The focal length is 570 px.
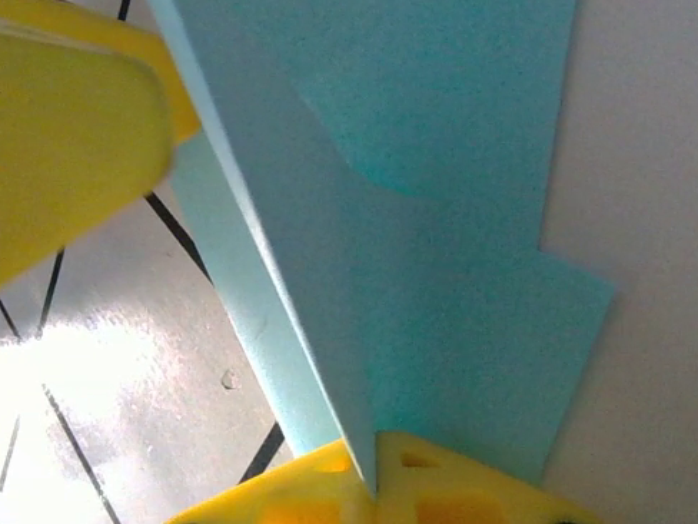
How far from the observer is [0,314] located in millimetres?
224

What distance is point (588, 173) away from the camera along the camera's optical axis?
0.075 m

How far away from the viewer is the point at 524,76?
7.8 cm

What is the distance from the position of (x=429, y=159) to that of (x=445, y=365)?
3.3 cm

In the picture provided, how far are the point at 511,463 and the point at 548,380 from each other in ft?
0.050

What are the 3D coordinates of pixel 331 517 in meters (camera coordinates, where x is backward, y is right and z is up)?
(-0.071, -0.002, -0.032)

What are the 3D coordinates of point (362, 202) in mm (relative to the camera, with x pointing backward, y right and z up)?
(-92, 2, 10)

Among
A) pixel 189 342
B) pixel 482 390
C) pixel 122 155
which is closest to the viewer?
pixel 122 155

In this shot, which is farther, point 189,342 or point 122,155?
point 189,342

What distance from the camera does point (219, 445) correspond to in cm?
13.7

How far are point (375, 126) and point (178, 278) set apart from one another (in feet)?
0.242

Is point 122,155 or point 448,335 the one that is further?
point 448,335

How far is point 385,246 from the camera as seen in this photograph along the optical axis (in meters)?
0.092

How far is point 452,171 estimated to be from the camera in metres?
0.085

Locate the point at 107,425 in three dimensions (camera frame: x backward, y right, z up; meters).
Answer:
(-0.174, -0.074, -0.050)

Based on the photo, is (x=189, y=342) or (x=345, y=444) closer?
(x=345, y=444)

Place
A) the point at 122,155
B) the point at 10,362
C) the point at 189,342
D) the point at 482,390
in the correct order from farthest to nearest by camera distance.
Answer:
1. the point at 10,362
2. the point at 189,342
3. the point at 482,390
4. the point at 122,155

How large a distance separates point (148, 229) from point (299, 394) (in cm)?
6.2

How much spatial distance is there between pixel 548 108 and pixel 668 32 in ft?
0.054

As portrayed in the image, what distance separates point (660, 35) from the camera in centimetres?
6.7

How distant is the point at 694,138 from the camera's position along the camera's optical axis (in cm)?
6.6

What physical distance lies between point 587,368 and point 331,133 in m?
0.053

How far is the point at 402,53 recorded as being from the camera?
0.277ft
